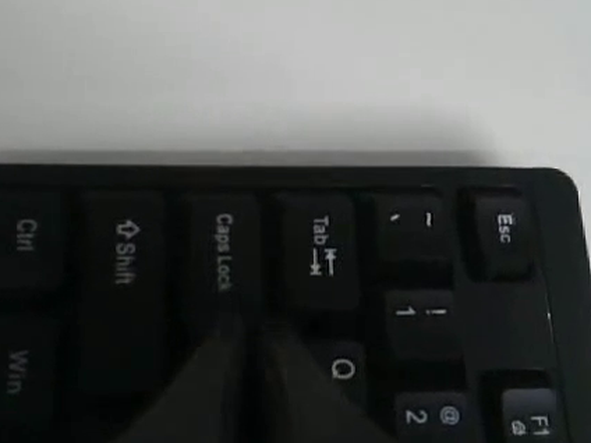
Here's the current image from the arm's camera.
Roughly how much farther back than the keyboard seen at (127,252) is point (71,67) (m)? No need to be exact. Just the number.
0.03
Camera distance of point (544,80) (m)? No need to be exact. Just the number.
0.18
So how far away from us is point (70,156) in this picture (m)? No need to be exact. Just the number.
0.15
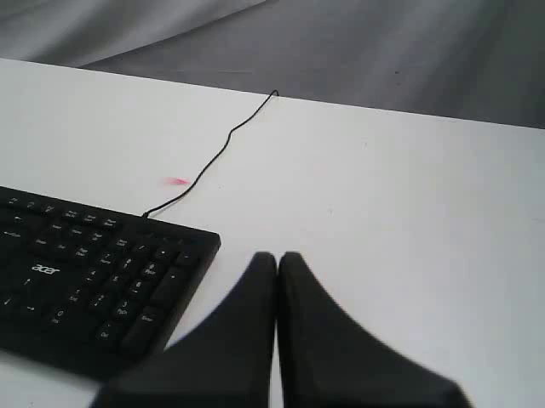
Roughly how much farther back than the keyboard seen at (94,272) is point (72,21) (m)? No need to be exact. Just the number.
0.90
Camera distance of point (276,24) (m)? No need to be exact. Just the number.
1.14
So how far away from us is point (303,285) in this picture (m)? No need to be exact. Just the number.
0.10
